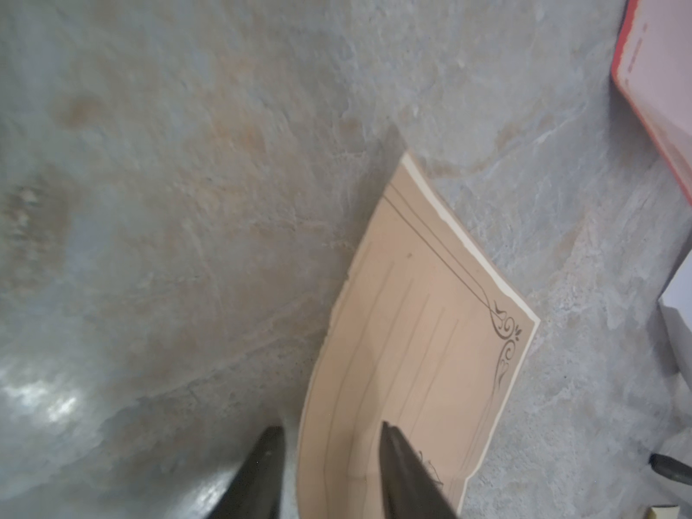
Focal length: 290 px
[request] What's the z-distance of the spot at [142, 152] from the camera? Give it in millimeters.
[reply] 65
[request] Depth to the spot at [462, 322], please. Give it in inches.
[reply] 4.8
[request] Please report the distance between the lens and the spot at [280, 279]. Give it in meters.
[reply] 0.083
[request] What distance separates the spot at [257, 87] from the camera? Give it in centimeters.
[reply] 7.5
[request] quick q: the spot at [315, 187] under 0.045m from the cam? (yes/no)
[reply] no
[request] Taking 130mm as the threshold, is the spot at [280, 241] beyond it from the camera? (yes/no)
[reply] no
